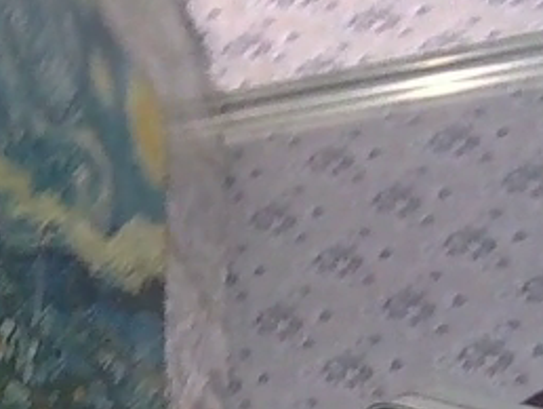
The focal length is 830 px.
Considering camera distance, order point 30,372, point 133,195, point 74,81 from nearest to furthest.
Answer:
point 30,372, point 74,81, point 133,195

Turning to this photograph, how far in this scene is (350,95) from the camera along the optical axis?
913mm

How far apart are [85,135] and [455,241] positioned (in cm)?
60.4

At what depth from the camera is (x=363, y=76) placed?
0.911 m

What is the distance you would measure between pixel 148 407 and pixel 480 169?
62.7 centimetres

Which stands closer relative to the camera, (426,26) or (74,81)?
(74,81)

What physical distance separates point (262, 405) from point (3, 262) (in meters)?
0.606

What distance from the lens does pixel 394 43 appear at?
0.883m

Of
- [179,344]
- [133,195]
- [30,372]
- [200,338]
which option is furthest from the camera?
[200,338]

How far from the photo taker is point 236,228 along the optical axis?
0.892 m

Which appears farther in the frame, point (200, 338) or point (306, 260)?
point (306, 260)

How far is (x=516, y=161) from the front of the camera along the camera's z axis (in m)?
0.855

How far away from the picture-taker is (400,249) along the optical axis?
838 millimetres

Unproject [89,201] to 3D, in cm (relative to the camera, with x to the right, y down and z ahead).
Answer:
(-6.1, -0.1, 27.6)

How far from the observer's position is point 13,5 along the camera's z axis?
246mm

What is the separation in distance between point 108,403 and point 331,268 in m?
0.591

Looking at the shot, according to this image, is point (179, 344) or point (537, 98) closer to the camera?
point (179, 344)

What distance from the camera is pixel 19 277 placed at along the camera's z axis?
0.222 meters

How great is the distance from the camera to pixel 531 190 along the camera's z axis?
837 mm

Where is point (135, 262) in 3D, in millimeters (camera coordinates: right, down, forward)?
(-51, 22, 308)

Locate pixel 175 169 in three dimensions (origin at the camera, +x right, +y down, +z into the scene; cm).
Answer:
(-7.8, -2.7, 66.8)

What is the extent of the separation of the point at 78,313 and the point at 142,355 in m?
0.050

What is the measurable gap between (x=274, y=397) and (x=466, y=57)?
40.3 cm
